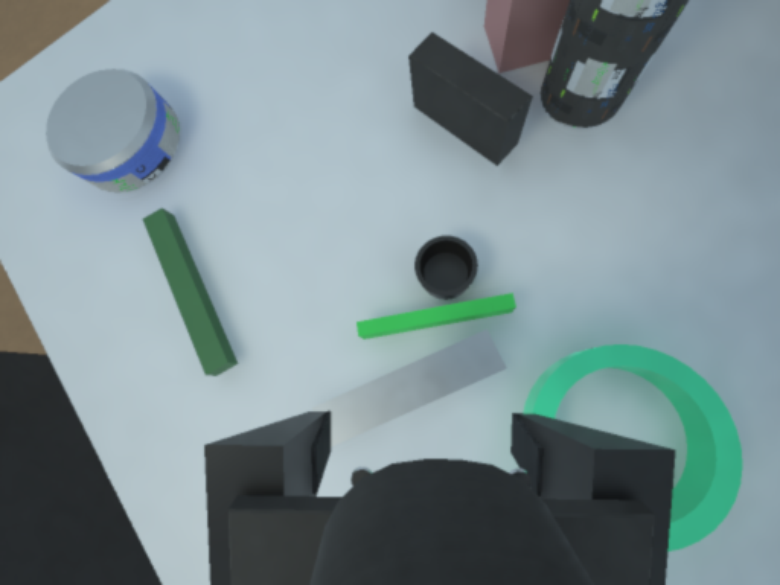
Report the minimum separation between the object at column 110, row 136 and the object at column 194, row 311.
3.2 cm.
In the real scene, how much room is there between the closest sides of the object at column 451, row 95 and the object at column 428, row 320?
9.1 cm.
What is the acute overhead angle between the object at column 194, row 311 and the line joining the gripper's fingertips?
61 deg.
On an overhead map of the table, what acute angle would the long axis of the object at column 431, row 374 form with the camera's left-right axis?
23 deg.
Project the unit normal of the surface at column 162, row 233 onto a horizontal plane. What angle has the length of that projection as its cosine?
89 deg.
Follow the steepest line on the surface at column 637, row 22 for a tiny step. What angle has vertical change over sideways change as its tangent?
90 deg.
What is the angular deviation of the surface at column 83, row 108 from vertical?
90 deg.
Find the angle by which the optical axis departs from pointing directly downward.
15 deg.
